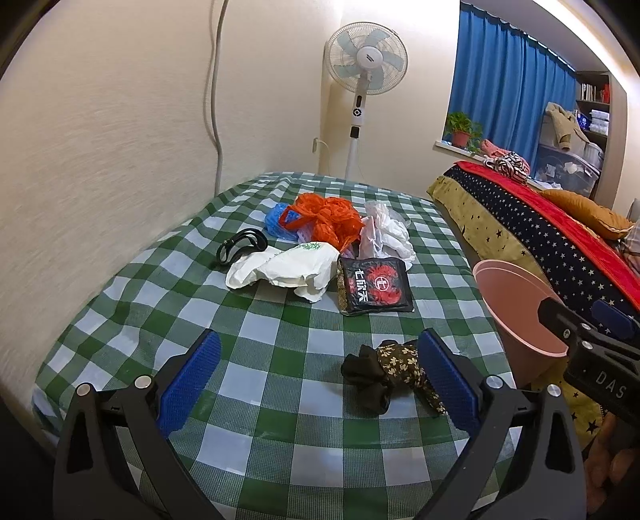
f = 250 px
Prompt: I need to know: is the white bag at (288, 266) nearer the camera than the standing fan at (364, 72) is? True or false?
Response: true

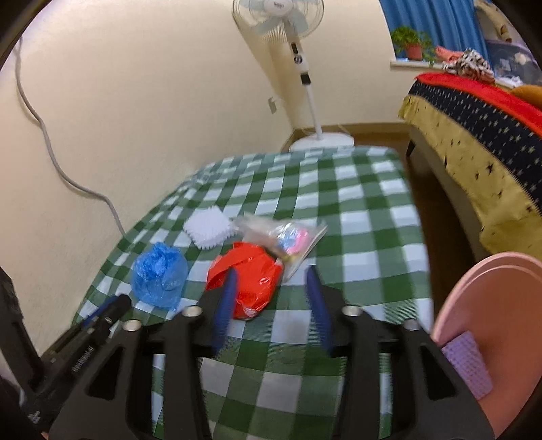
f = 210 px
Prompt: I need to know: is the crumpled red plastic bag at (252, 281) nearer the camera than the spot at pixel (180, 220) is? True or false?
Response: true

